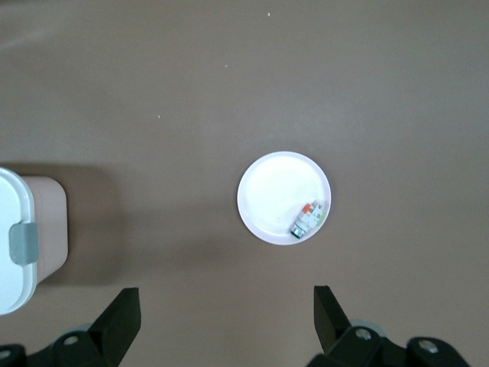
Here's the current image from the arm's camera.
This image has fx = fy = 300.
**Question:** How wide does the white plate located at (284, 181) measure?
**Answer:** 18.6 cm

